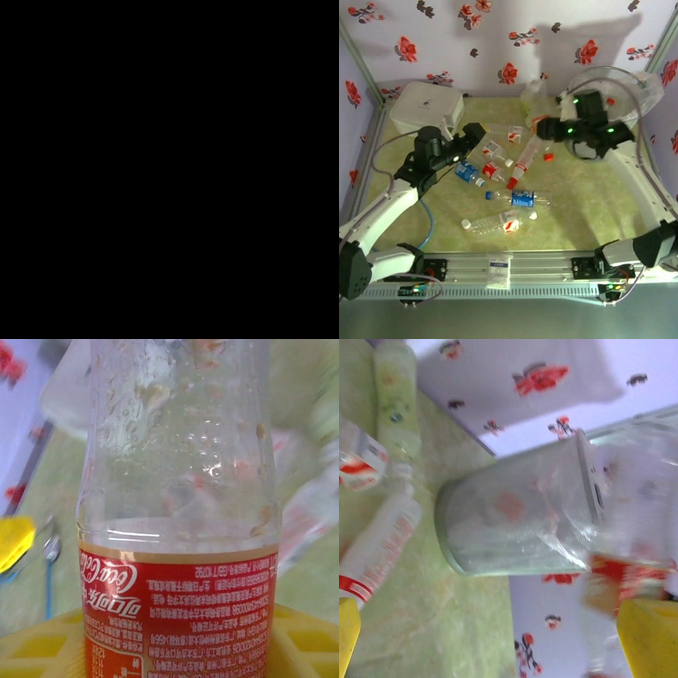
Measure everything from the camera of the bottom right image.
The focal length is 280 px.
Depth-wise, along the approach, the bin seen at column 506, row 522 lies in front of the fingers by 323 mm.
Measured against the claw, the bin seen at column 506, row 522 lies right.
